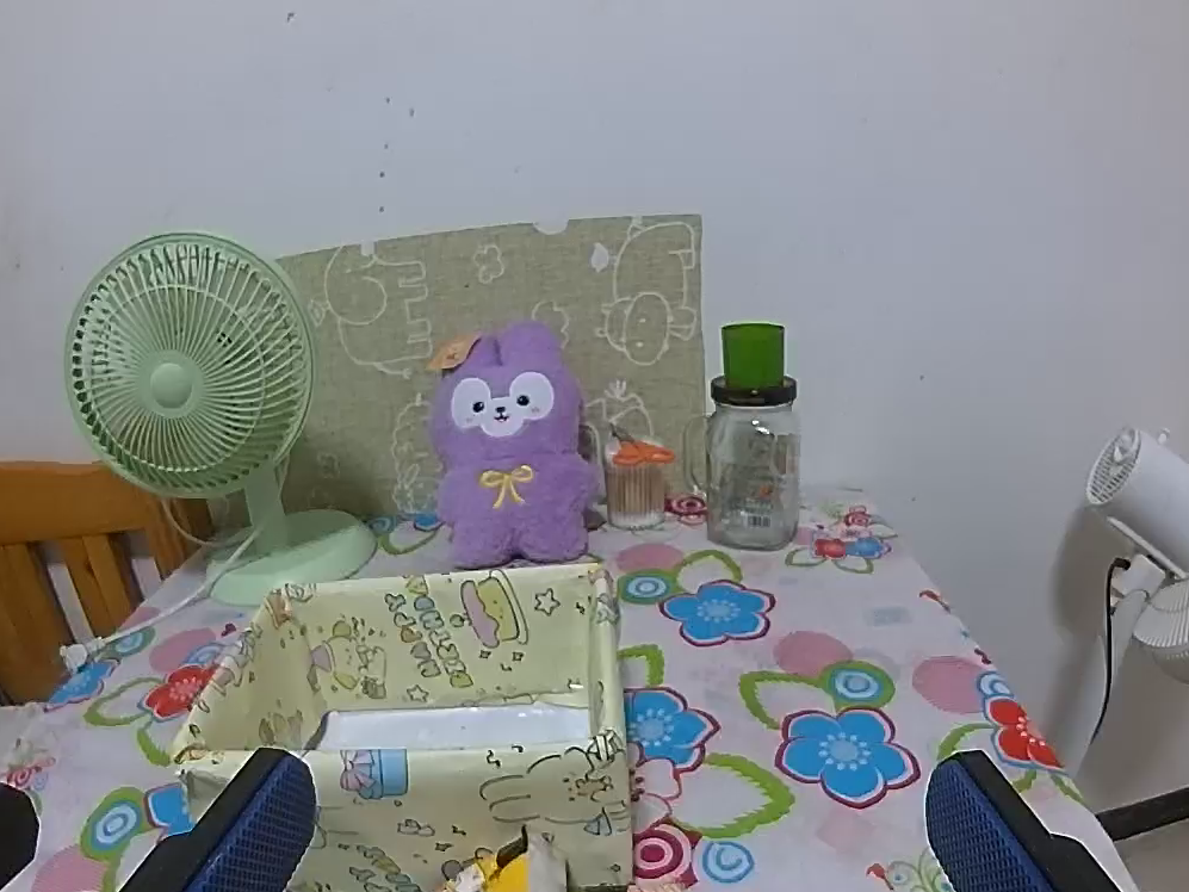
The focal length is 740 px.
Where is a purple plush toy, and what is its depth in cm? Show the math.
Location: (516, 485)
Opposite edges: (436, 450), (578, 438)
Size in the image = sqrt((578 - 436)^2 + (450 - 438)^2) = 143 px
Physical size ≈ 12.6 cm
Depth = focal length * physical size / size in the image = 740 * 12.6 / 143 = 65.2 cm
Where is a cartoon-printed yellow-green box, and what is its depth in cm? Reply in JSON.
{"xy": [516, 646], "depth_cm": 41.3}
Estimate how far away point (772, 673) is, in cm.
46.4
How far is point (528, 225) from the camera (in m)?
0.643
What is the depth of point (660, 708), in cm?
44.0
